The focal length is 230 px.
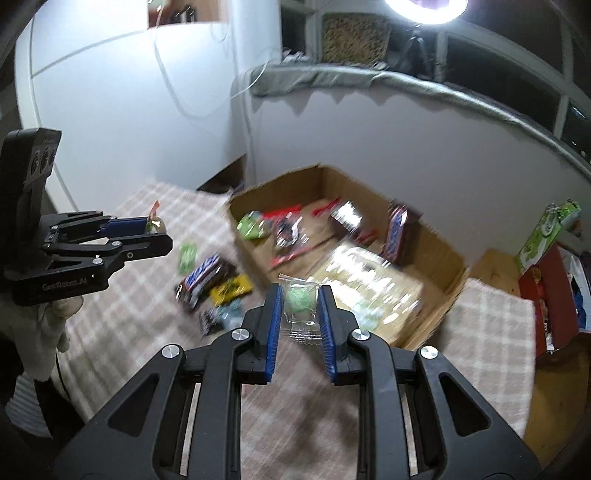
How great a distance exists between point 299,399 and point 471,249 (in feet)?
2.501

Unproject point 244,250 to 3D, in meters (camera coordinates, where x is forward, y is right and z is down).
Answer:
(0.258, -0.060, 0.020)

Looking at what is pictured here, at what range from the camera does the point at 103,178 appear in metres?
0.368

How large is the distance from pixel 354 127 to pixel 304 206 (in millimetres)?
381

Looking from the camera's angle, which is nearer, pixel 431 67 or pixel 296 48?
pixel 431 67

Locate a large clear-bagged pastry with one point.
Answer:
(366, 292)

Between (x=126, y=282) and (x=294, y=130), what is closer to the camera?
(x=126, y=282)

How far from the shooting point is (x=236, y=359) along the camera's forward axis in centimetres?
6.5

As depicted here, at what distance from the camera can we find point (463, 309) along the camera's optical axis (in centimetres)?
21.2

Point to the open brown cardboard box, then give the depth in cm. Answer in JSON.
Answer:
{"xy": [440, 259], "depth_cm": 22.1}

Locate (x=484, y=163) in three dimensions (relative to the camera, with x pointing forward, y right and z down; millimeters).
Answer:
(446, 519, -196)

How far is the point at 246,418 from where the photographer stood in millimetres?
151

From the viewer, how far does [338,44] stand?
89.6 cm

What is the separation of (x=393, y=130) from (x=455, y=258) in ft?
1.532

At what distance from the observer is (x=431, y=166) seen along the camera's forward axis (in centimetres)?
54.3

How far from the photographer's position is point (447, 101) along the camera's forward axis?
41.2cm

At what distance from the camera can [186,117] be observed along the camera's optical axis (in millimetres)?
529

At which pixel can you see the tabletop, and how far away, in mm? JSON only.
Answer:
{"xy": [122, 332], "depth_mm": 202}

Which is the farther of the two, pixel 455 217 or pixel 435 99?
pixel 455 217

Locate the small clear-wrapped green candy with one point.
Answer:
(300,301)

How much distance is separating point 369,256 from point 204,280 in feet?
0.611
